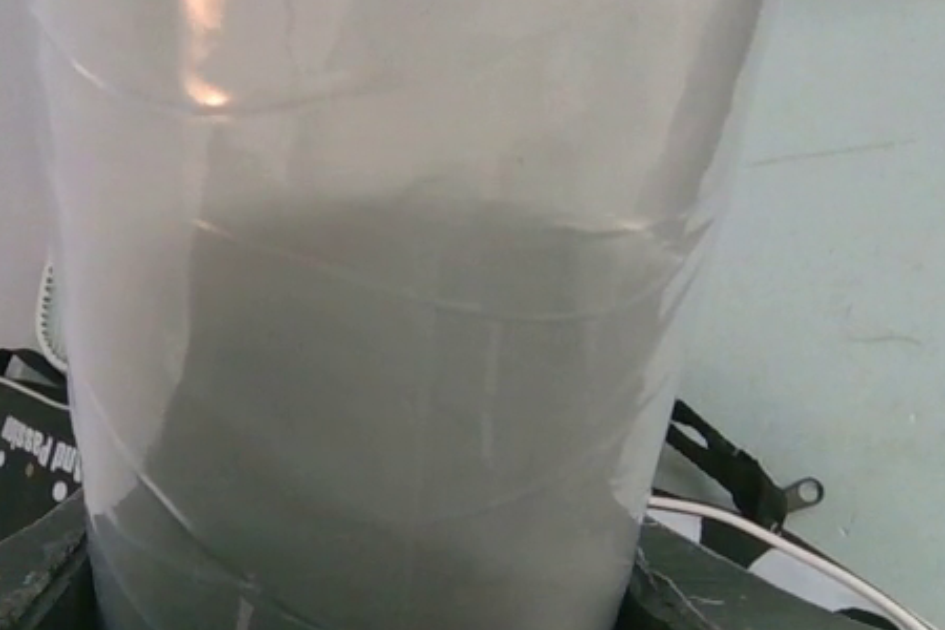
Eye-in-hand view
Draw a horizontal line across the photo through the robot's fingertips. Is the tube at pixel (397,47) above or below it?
above
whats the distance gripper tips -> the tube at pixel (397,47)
about 10.3 centimeters
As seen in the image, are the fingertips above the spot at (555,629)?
yes
